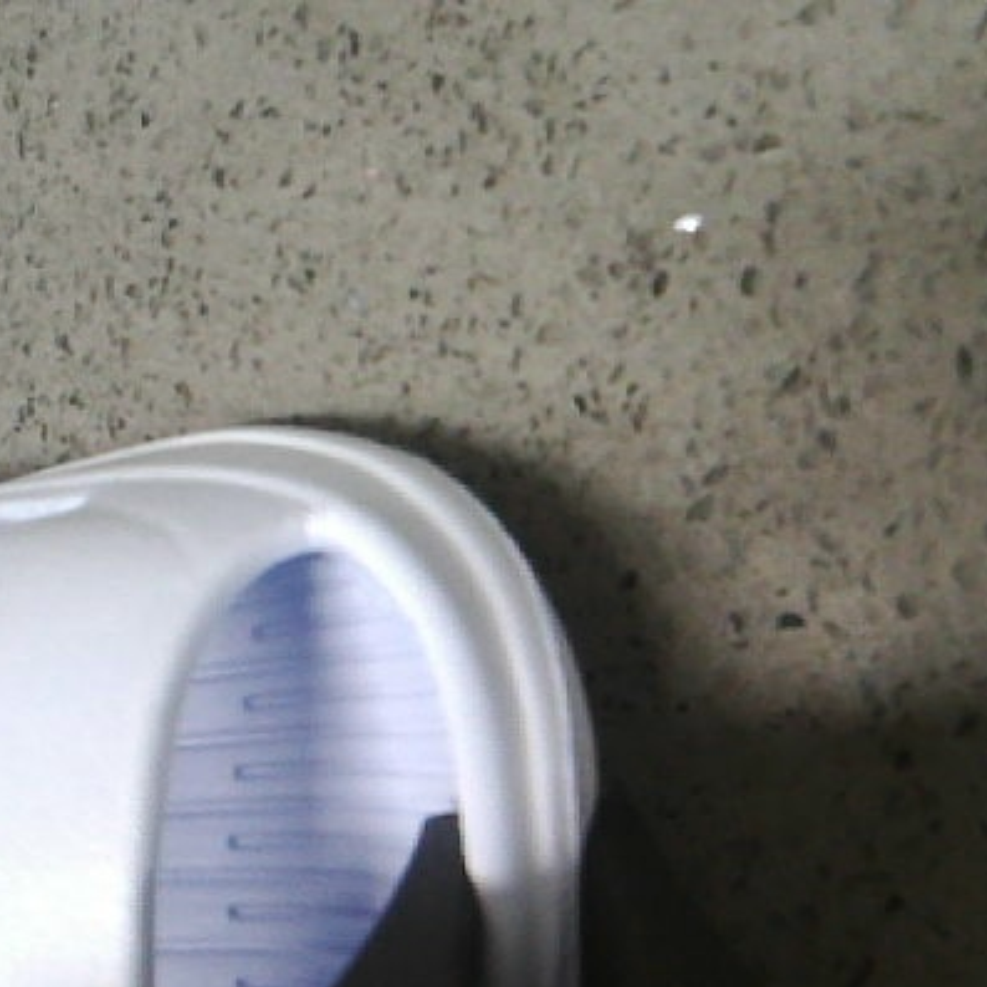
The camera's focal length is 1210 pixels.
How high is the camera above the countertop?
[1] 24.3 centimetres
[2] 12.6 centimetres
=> 2
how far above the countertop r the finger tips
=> 2.2 centimetres
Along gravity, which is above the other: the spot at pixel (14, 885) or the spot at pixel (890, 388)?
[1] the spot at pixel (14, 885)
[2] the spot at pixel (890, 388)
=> 1
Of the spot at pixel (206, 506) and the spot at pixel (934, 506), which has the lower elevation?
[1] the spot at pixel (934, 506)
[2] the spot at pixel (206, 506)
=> 1
